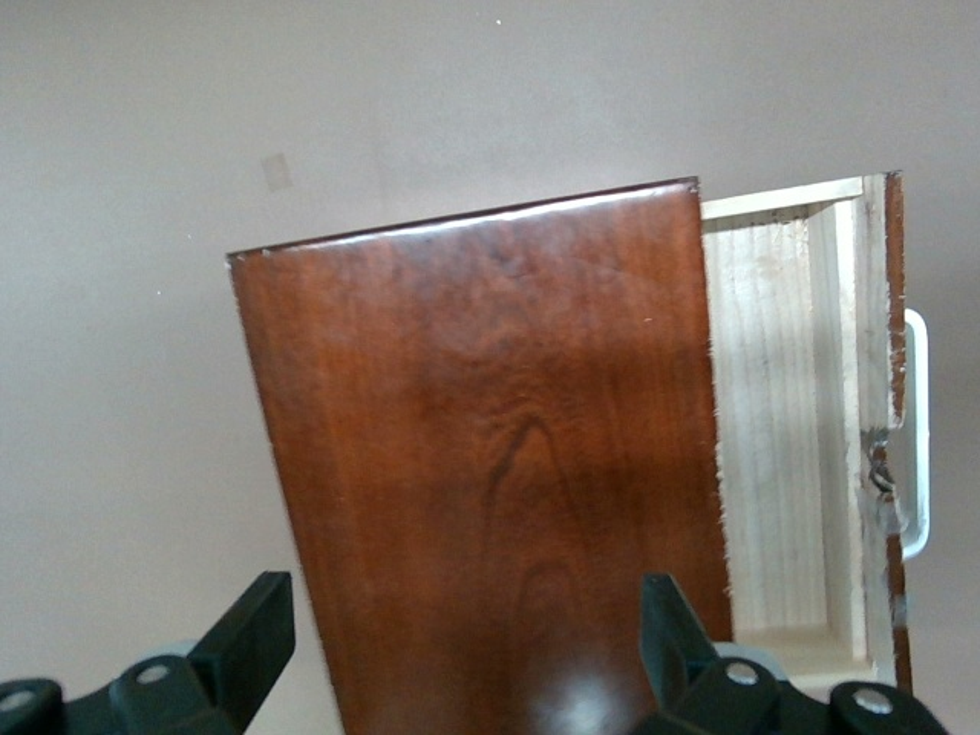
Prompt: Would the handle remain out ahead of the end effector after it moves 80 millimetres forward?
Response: Yes

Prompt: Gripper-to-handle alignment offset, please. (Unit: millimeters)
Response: right: 261 / up: 21

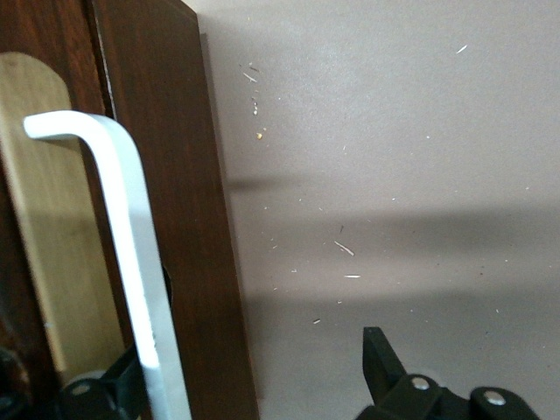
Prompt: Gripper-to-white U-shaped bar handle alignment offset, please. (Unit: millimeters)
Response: left: 43 / up: 89

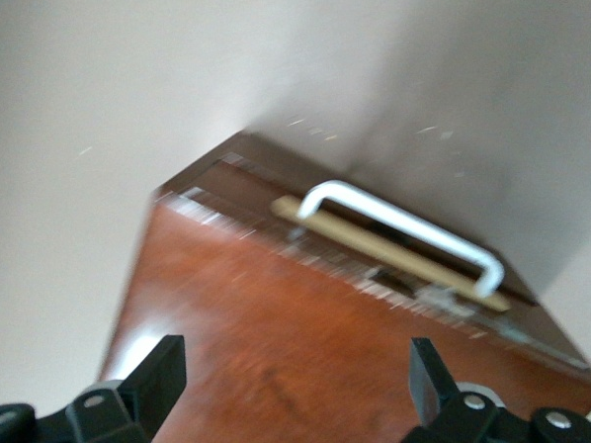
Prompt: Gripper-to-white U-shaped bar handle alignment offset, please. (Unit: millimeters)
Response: right: 25 / up: 65

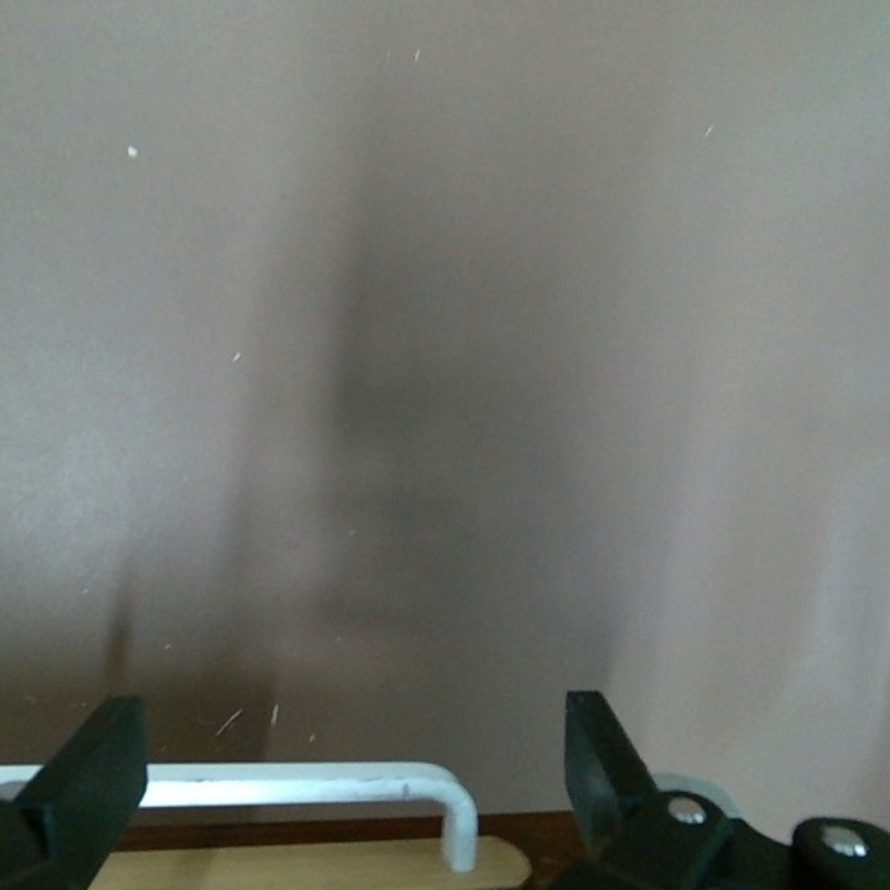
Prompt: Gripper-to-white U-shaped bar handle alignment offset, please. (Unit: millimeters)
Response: left: 70 / down: 67

